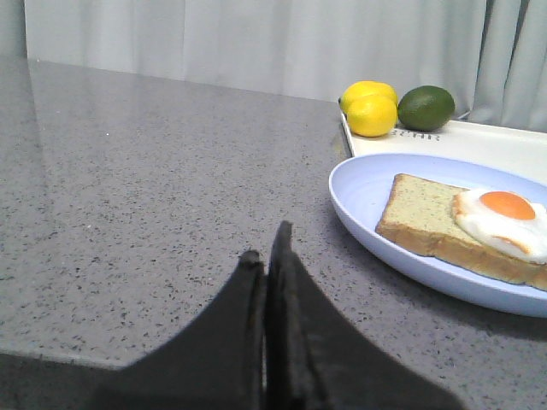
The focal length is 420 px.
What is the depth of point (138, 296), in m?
0.231
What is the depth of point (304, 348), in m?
0.070
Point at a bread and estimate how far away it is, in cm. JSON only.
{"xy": [416, 221], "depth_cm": 30.0}
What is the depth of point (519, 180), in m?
0.396
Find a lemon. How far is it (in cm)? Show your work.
Location: (373, 113)
Edges: (347, 115), (397, 115)
Size in pixels = 397 - 347 = 50 px
Physical size ≈ 6.5 cm
Depth = focal length × physical size / size in pixels = 420 × 6.5 / 50 = 54.6 cm
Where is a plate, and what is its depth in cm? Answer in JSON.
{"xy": [361, 179], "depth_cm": 38.6}
